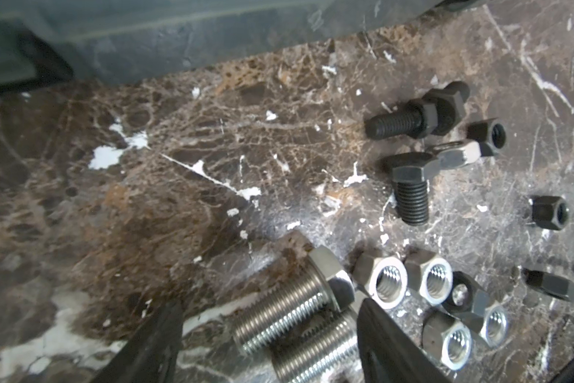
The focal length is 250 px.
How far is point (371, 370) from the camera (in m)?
0.08
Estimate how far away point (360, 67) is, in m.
0.13
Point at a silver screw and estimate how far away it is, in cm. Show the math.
Pixel: (323, 285)
Edge pixels: (242, 352), (342, 267)
Size in the image = sqrt((342 - 242)**2 + (352 - 267)**2) = 131 px
Physical size ~ 5.0 cm
Depth = focal length * physical size / size in the image = 250 * 5.0 / 131 = 9.5 cm
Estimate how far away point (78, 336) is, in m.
0.09
